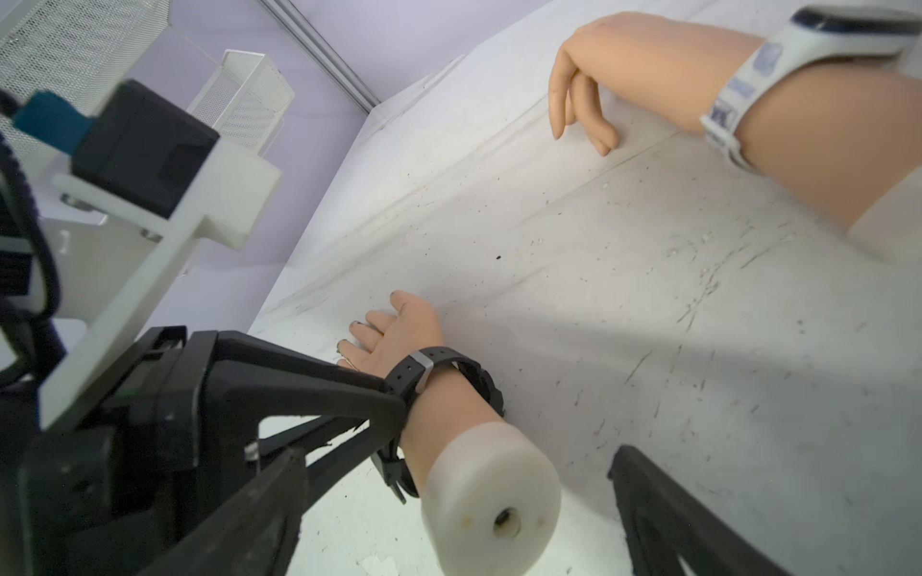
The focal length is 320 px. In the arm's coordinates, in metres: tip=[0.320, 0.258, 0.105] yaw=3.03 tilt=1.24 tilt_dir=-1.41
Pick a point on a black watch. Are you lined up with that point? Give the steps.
Black watch: at (408, 378)
Going straight down, the gripper lands at: (490, 476)
Offset right in the image ≈ -0.048 m
Offset up in the image ≈ 0.045 m
Image right, in the arm's axes = (cos(yaw), sin(yaw)) = (cos(3.03), sin(3.03)) = (-0.994, 0.111)
Image up, in the arm's axes = (-sin(yaw), cos(yaw)) = (-0.111, -0.994)
Move = offset right · image right + offset up · image up = -0.048 · (-0.994, 0.111) + 0.045 · (-0.111, -0.994) = (0.043, -0.050) m
Target = tip + move = (0.320, 0.258) + (0.043, -0.050) = (0.363, 0.208) m
Length of the move = √(0.043² + (-0.050)²) = 0.066 m
Lined up (within 0.02 m)? 0.066 ≥ 0.02, so no
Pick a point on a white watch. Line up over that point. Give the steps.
White watch: at (824, 32)
Going straight down, the gripper lands at: (490, 476)
Offset right in the image ≈ 0.137 m
Offset up in the image ≈ 0.104 m
Image right, in the arm's axes = (cos(yaw), sin(yaw)) = (cos(3.03), sin(3.03)) = (-0.994, 0.111)
Image up, in the arm's axes = (-sin(yaw), cos(yaw)) = (-0.111, -0.994)
Move = offset right · image right + offset up · image up = 0.137 · (-0.994, 0.111) + 0.104 · (-0.111, -0.994) = (-0.148, -0.088) m
Target = tip + move = (0.320, 0.258) + (-0.148, -0.088) = (0.172, 0.170) m
Length of the move = √((-0.148)² + (-0.088)²) = 0.172 m
Lined up to begin with (within 0.02 m)? 0.172 ≥ 0.02, so no
